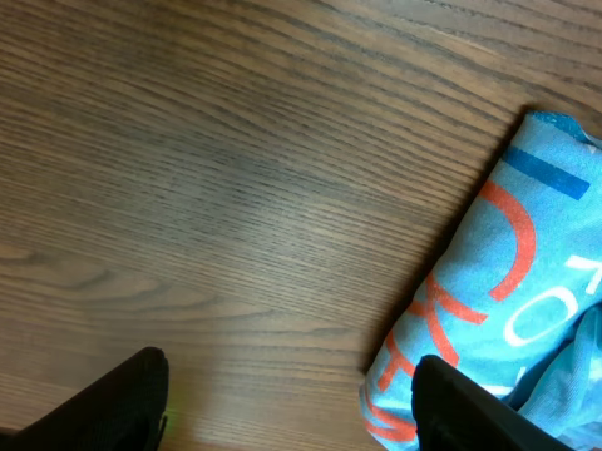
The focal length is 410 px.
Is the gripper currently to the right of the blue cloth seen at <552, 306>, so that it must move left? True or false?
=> false
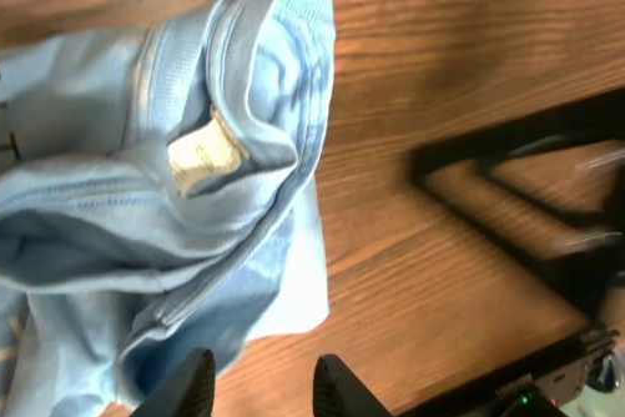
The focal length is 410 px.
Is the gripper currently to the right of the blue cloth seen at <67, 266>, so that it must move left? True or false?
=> true
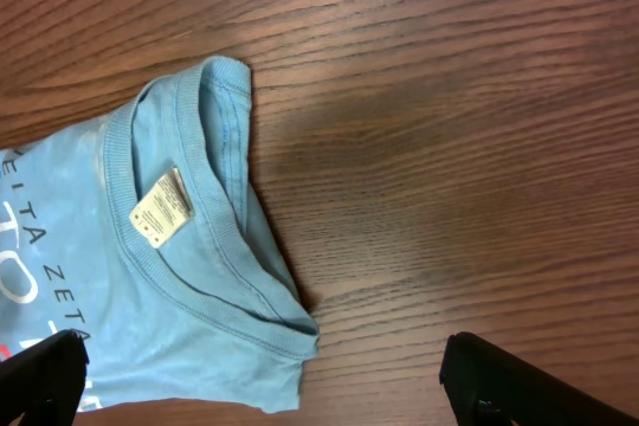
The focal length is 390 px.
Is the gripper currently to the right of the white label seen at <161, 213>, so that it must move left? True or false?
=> true
